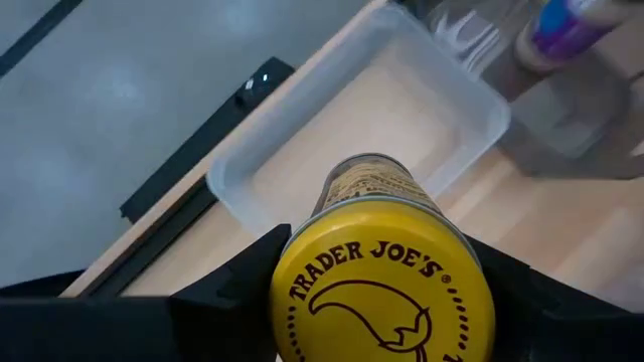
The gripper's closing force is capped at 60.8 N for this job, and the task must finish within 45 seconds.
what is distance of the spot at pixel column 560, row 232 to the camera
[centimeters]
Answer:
26.7
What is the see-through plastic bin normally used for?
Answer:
It is normally used for holding and organizing small items.
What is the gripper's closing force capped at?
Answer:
The closing force is capped at 60.8 N.
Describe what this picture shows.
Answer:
A black gripper holds a jar with a yellow Trader Joe's lid above a light wooden surface, with an empty clear plastic bin nearby and some blurry items at the upper right.
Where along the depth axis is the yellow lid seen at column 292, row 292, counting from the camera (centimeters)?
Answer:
6.8
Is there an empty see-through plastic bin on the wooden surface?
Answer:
Yes, an empty see-through plastic bin is on the wooden surface.
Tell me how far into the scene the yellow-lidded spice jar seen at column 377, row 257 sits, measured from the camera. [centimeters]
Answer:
6.4
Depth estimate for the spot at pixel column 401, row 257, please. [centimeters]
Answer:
6.4
